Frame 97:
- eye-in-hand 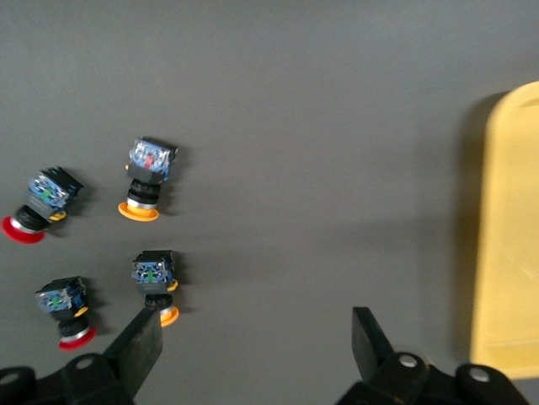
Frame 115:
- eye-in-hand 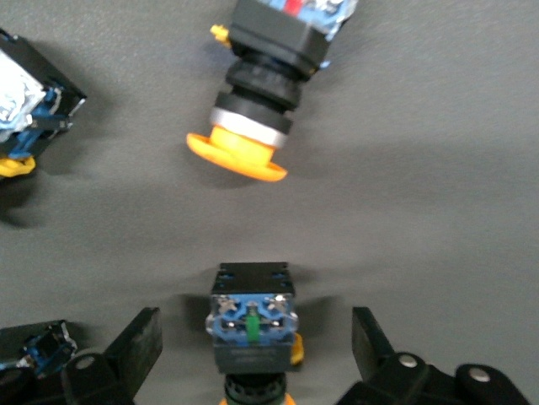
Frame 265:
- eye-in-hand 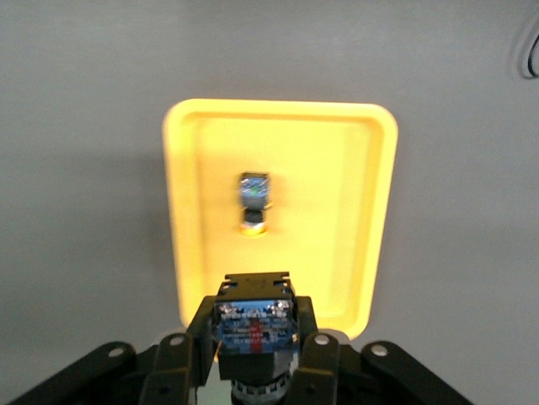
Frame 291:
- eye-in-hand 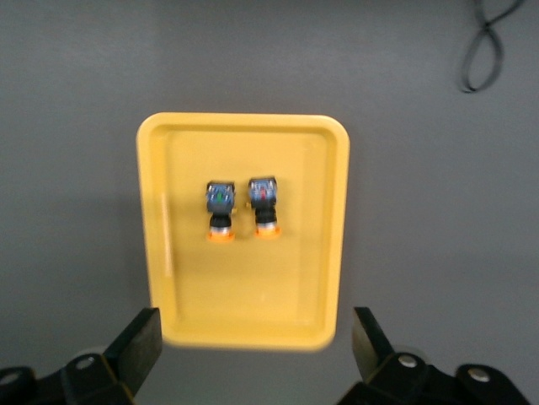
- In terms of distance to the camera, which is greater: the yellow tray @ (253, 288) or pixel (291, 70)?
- the yellow tray @ (253, 288)
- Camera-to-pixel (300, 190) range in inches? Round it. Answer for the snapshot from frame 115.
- 6 inches
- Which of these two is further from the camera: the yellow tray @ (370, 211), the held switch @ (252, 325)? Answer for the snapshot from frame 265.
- the yellow tray
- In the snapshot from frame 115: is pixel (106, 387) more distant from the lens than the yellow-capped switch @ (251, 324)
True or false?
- false
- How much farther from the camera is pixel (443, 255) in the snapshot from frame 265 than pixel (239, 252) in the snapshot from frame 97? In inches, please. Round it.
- 4 inches
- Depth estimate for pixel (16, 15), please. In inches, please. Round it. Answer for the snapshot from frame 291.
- 16 inches
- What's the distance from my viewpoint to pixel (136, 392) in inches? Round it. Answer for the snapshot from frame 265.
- 4 inches
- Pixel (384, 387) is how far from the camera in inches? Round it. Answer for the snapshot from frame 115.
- 3 inches
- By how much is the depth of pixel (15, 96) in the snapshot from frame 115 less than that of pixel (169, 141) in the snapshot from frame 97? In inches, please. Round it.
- 9 inches
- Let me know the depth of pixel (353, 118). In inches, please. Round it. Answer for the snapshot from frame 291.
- 17 inches
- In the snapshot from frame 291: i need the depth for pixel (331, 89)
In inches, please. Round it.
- 16 inches
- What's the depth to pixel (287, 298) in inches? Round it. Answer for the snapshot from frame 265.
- 5 inches
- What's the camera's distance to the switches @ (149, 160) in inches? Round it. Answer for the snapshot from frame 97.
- 12 inches
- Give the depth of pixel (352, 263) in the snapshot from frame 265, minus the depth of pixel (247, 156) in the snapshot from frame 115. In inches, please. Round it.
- 14 inches
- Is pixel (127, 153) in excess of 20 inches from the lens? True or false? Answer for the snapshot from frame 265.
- false
